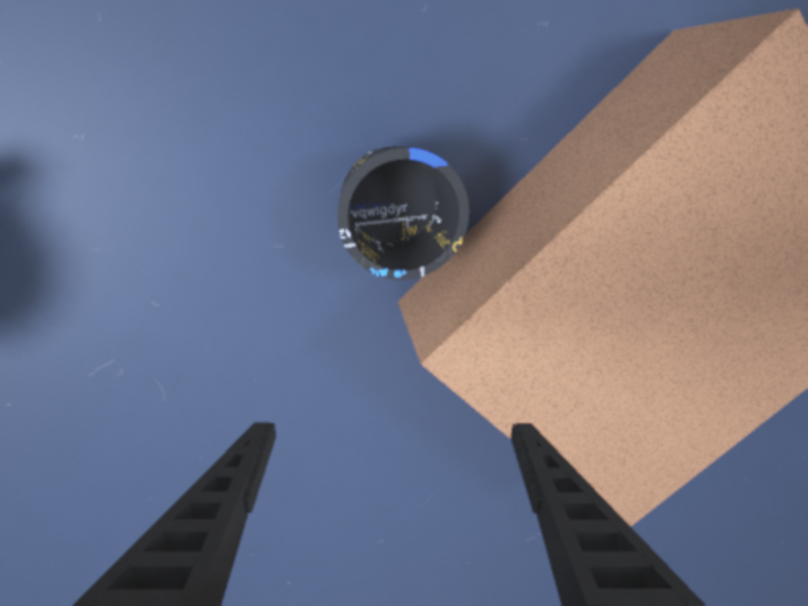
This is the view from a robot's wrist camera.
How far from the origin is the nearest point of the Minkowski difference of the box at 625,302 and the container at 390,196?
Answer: 1.3cm.
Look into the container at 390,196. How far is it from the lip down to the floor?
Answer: 3.7cm.
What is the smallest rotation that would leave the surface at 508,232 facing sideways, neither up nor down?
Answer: 0°.
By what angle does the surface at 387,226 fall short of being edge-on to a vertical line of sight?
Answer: 90°.
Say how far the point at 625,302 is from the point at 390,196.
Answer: 12.3cm.
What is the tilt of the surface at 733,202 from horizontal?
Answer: 0°.
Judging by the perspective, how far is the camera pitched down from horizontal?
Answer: 66°.
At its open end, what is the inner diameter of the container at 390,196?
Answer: 5.1cm.
